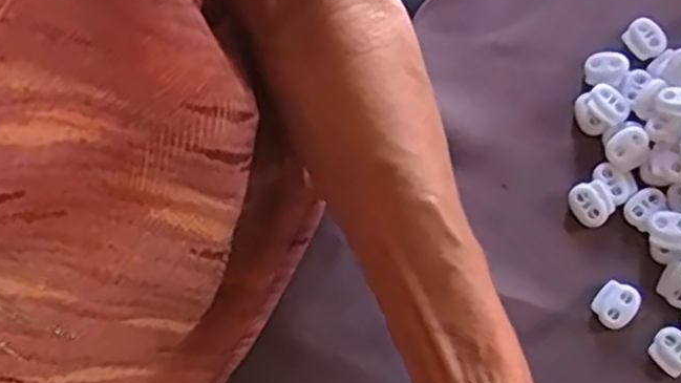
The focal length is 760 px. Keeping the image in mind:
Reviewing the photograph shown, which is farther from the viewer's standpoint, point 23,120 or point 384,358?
point 384,358

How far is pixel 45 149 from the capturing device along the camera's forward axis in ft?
0.810

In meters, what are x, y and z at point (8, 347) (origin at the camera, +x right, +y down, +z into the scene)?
(-0.118, 0.057, 0.293)

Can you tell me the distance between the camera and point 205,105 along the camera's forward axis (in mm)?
266

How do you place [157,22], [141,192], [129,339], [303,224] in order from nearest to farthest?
[157,22]
[141,192]
[129,339]
[303,224]

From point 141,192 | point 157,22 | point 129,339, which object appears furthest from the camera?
point 129,339

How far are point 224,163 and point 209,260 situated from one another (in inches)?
1.76

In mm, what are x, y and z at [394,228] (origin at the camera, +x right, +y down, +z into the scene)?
(21, 14, 294)

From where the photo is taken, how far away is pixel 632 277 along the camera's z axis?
0.346m

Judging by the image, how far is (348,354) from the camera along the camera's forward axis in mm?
359

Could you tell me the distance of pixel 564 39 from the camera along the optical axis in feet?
1.300

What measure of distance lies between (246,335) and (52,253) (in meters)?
0.096

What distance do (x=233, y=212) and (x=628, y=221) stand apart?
18.5 cm

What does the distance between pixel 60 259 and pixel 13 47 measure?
3.71 inches

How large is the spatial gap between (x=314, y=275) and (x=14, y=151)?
6.66 inches

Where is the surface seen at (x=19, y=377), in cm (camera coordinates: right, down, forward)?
(-11.7, 7.0, 29.9)

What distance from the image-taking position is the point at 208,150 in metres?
0.284

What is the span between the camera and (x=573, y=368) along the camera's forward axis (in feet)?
1.112

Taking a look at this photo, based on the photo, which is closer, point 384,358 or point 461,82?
point 384,358

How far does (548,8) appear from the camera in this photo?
404mm

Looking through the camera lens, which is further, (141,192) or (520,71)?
(520,71)

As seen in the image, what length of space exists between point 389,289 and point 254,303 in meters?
0.079

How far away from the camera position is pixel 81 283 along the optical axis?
0.295m
